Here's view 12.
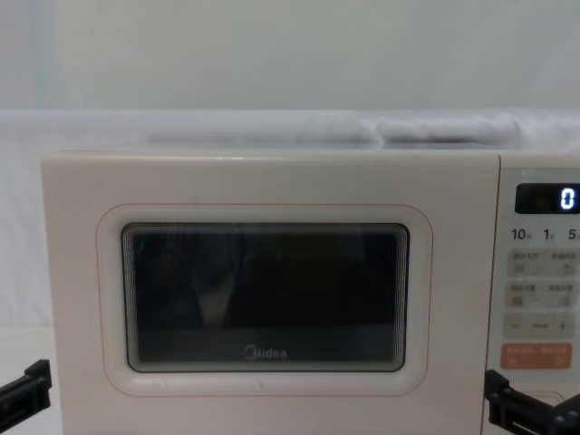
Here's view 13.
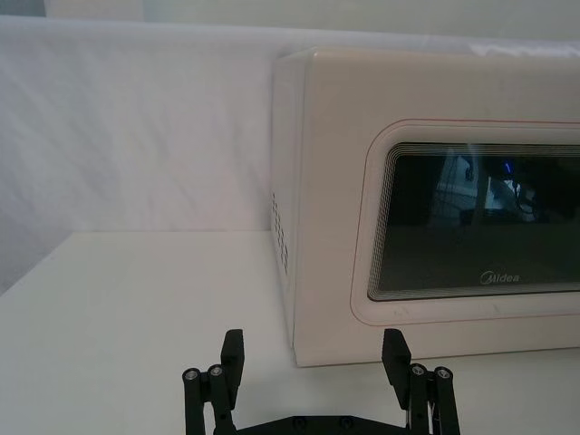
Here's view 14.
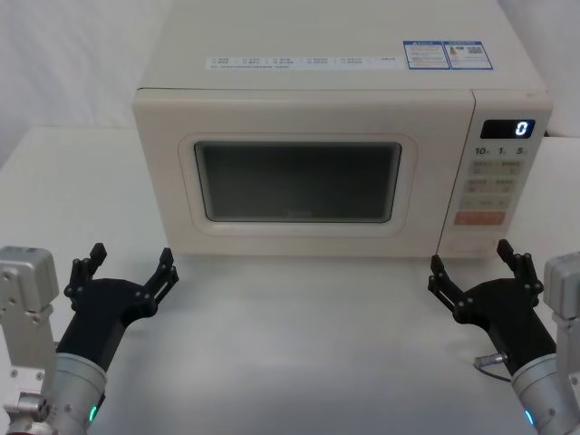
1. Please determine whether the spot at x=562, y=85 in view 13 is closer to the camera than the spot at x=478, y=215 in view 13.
yep
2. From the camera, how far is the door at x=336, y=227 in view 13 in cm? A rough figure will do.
25 centimetres
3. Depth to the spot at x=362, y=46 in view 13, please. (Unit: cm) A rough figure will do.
48 centimetres
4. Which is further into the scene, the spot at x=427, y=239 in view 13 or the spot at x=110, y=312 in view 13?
the spot at x=110, y=312 in view 13
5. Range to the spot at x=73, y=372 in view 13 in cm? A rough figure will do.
30 centimetres
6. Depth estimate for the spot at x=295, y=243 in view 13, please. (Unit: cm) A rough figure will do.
27 centimetres
